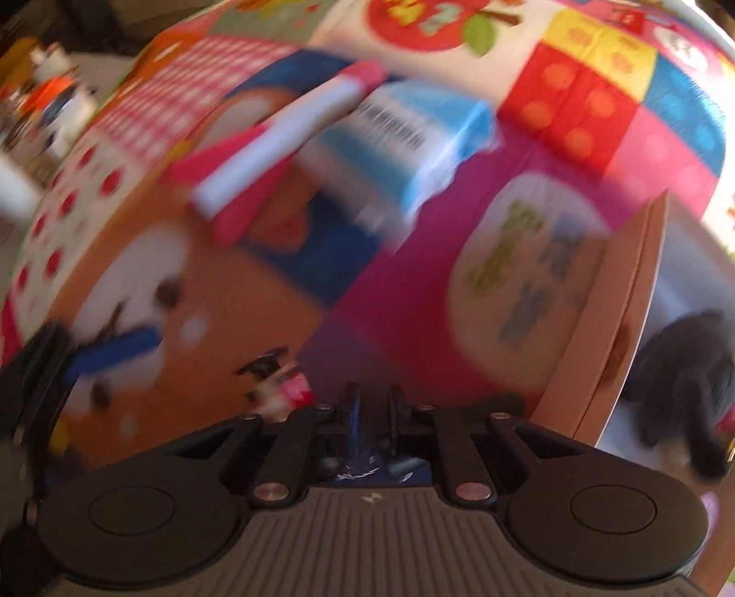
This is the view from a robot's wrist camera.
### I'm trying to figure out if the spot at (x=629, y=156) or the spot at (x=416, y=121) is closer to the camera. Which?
spot at (x=416, y=121)

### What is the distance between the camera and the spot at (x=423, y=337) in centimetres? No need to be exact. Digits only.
18

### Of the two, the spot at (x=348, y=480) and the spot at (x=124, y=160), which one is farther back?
spot at (x=124, y=160)

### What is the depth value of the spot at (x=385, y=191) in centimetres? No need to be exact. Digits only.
17

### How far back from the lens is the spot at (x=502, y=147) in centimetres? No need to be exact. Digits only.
21

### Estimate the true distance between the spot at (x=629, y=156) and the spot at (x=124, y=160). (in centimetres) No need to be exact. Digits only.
42

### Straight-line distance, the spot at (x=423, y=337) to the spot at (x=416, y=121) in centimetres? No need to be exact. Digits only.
12

